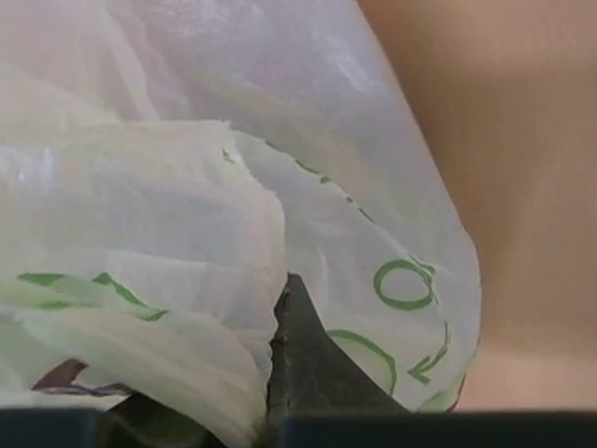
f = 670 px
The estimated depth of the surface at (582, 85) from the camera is 0.22 m.
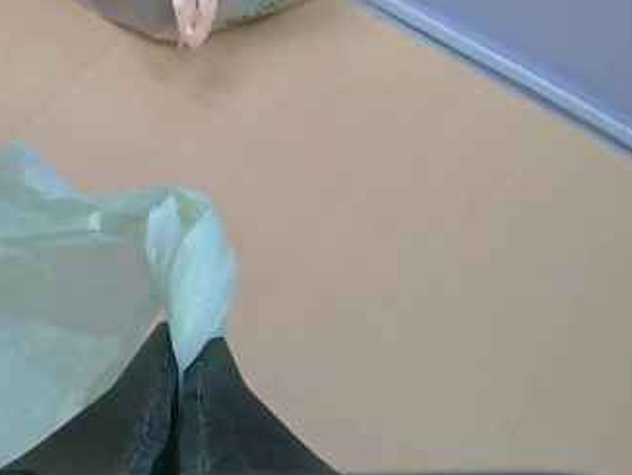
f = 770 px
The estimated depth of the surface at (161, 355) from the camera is 0.12 m.
